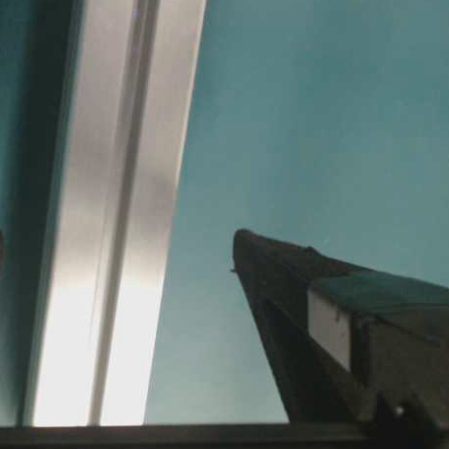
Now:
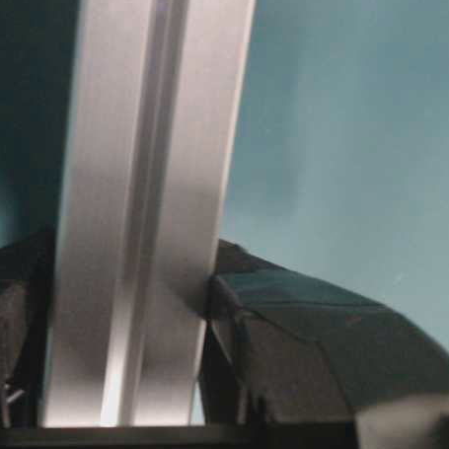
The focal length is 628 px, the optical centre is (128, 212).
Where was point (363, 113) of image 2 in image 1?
[305, 106]
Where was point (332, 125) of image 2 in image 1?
[279, 116]
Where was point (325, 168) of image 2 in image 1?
[274, 150]
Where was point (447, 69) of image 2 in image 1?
[372, 71]
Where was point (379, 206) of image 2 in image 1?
[319, 183]
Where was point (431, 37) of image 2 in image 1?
[359, 45]
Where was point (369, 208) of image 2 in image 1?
[311, 184]
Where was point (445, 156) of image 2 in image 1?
[373, 142]
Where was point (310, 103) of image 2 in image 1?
[261, 97]
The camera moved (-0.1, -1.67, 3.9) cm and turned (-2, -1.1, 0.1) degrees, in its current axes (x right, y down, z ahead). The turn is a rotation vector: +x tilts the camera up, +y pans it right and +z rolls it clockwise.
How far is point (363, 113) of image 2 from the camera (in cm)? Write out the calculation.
Match in image 1: (305, 106)
Lens distortion: small
With the camera's turn undone = (305, 106) rotated by (2, 1.1, -0.1) degrees = (319, 82)
Parallax in x = 319 - 363 = -44 px
Pixels from centre = 319 - 128 = 191 px
Depth = (focal length * move right - pixels from centre * move ahead) / parallax = (628 * (-0.1) - 191 * 3.9) / (-44) = (-62.8 - 744.9) / (-44) = -807.7 / (-44) = 18.4 cm
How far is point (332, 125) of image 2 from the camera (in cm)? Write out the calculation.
Match in image 1: (279, 116)
Lens distortion: small
With the camera's turn undone = (279, 116) rotated by (2, 1.1, -0.1) degrees = (293, 93)
Parallax in x = 293 - 332 = -39 px
Pixels from centre = 293 - 128 = 165 px
Depth = (focal length * move right - pixels from centre * move ahead) / parallax = (628 * (-0.1) - 165 * 3.9) / (-39) = (-62.8 - 643.5) / (-39) = -706.3 / (-39) = 18.1 cm
